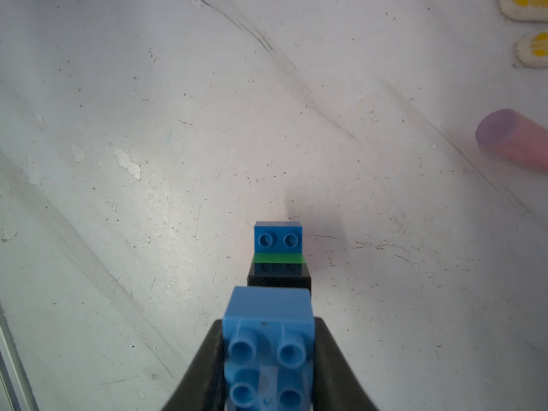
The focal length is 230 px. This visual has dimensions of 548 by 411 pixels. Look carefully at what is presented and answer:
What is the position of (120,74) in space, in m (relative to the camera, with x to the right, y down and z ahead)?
(-0.137, -0.109, 0.198)

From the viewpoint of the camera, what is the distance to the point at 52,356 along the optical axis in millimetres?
223

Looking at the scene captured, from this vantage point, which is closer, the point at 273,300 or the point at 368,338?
the point at 273,300

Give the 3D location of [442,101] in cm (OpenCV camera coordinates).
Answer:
(14.1, -8.2, 19.8)

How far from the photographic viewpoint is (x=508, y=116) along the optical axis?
164 millimetres

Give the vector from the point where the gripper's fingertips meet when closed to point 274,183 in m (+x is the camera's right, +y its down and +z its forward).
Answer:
(0.003, -0.067, 0.109)

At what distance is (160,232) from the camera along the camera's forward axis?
0.690 feet

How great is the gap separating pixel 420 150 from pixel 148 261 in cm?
25.9

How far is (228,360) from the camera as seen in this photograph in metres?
0.077

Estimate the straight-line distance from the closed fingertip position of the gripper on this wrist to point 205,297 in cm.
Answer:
13.8

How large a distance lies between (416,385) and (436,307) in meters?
0.072

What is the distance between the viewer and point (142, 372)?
0.731ft

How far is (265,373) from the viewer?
0.078 m

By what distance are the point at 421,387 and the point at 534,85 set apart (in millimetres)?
262

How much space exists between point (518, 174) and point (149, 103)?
32.3 centimetres

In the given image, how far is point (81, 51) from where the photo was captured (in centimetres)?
19.7

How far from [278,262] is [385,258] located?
123 millimetres

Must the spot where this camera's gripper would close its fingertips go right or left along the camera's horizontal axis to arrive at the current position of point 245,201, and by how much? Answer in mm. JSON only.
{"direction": "left", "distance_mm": 23}

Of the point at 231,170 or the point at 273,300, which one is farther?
the point at 231,170

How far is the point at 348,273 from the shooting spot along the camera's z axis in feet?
0.696

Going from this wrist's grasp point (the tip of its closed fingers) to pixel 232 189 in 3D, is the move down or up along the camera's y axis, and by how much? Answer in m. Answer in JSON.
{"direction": "up", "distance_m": 0.063}

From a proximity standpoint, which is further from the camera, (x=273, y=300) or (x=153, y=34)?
(x=153, y=34)

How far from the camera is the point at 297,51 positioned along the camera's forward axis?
7.69 inches

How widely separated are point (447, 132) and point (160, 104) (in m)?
0.249

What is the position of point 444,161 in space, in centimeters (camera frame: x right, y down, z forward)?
(14.5, -3.5, 20.2)
